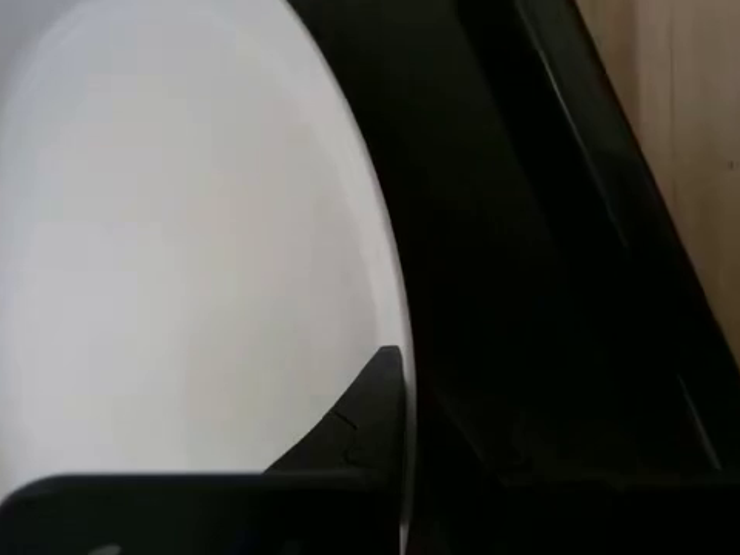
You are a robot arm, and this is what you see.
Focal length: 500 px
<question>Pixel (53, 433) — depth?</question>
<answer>~19 cm</answer>
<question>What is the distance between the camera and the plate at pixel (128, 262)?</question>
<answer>~17 cm</answer>
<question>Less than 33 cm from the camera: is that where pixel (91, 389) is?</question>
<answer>Yes</answer>
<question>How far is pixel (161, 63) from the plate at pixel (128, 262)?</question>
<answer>~7 cm</answer>
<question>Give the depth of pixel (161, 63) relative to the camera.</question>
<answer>~16 cm</answer>
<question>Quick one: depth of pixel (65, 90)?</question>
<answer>~18 cm</answer>
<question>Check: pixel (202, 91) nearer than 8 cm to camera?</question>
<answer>No</answer>
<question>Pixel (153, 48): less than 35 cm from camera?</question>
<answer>Yes</answer>
